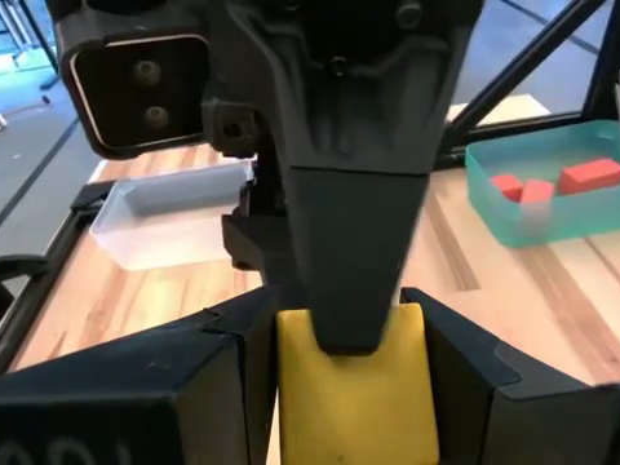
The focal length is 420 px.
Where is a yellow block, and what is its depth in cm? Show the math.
Location: (354, 386)
Edges: (279, 389), (431, 384)
Apparent span = √((431 − 279)² + (389 − 384)²) = 152 px
Real span ≈ 2.9 cm
Depth = focal length × real span ÷ apparent span = 420 × 2.9 ÷ 152 = 8.0 cm
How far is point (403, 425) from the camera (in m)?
0.077
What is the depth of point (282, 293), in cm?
10.2
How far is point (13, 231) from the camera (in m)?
2.196
